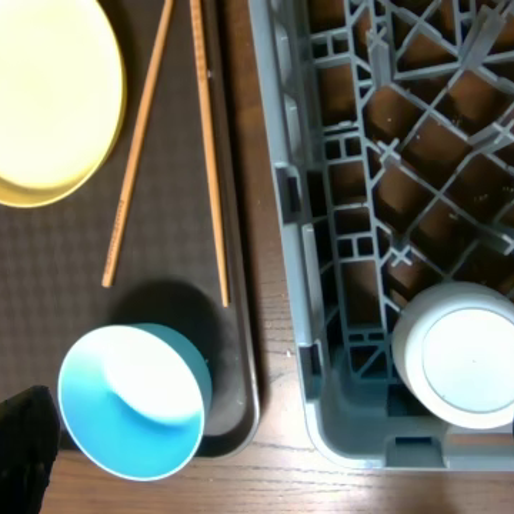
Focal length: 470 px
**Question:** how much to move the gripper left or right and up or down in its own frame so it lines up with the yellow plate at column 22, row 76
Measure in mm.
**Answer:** Left 208 millimeters, up 48 millimeters

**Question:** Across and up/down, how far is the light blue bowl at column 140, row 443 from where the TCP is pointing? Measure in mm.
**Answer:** Left 109 millimeters, down 215 millimeters

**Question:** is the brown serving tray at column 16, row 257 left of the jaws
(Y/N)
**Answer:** Y

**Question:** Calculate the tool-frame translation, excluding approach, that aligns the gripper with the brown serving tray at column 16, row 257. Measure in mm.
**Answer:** Left 228 millimeters, down 97 millimeters

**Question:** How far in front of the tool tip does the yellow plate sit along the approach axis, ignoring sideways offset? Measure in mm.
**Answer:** About 325 millimeters

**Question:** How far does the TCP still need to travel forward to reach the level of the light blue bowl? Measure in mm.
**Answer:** About 197 millimeters

